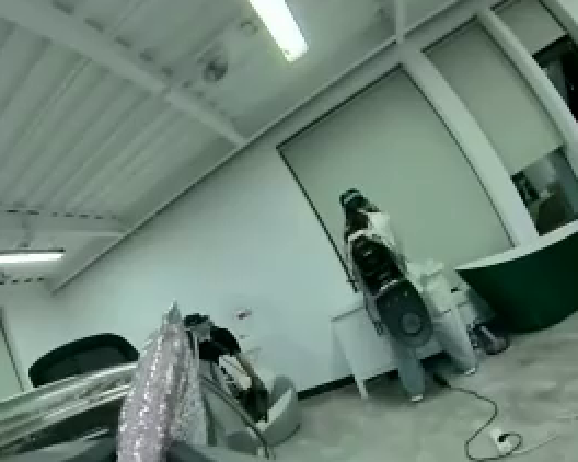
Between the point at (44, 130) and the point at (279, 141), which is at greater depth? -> The point at (279, 141).
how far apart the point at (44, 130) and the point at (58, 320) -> Approx. 347 centimeters.
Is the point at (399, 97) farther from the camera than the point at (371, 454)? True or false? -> True.
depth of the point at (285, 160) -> Approx. 380 centimeters.
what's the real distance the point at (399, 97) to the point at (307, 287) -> Approx. 218 centimeters.
